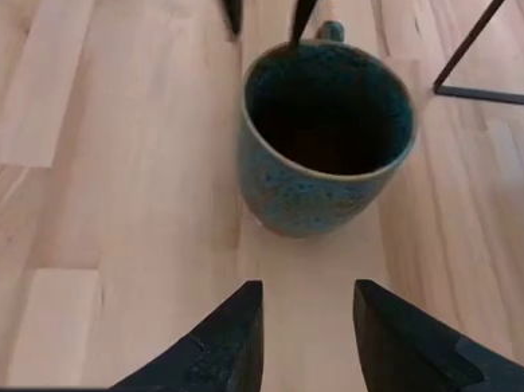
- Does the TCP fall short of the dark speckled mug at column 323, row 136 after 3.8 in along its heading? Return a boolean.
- True
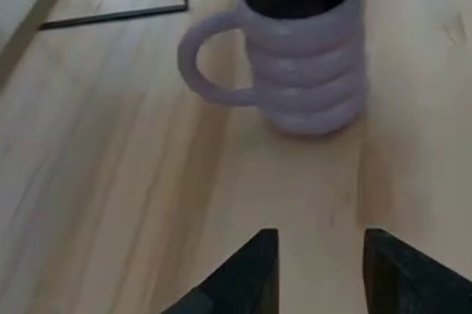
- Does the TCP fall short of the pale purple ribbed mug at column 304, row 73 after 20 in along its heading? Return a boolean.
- False
